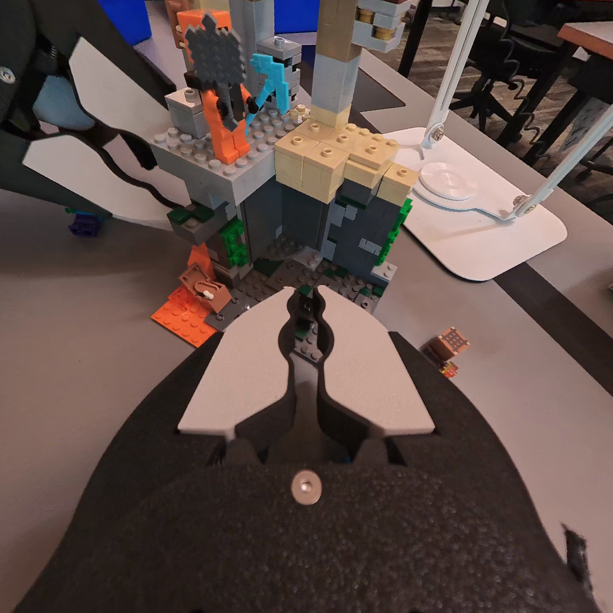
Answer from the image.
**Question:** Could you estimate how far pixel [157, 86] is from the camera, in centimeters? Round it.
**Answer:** 13 cm.

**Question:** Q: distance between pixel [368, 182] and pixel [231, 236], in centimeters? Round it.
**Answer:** 8 cm.

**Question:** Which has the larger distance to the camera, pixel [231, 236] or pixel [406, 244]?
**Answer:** Pixel [406, 244].

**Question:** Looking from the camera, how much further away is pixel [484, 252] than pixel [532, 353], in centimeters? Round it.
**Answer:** 5 cm.

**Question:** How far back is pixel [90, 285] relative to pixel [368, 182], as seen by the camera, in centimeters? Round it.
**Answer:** 6 cm.

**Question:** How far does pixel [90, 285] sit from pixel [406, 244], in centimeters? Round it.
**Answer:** 26 cm.

